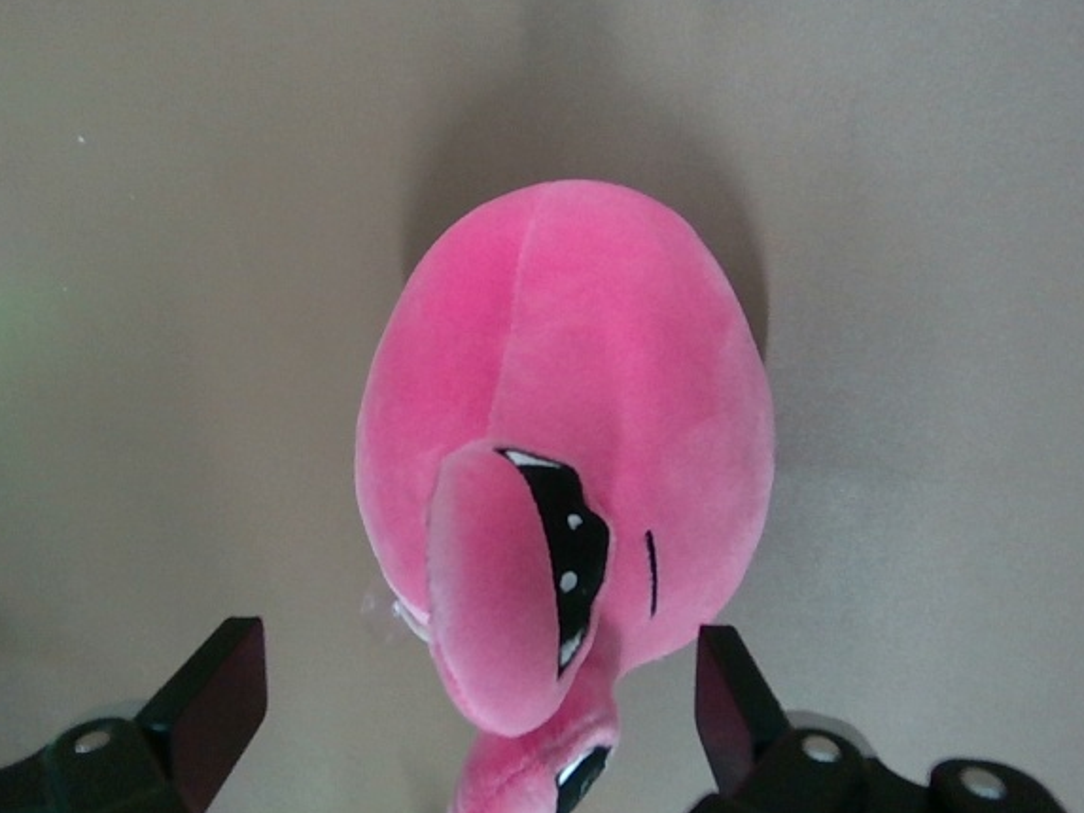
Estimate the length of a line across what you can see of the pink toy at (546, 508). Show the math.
True size ~ 13.8 cm
Edge pixels: (377, 554), (771, 448)
Size in pixels = sqrt((771 - 377)**2 + (554 - 448)**2) = 408 px
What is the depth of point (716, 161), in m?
0.28
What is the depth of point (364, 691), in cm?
48.1
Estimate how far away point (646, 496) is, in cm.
20.8
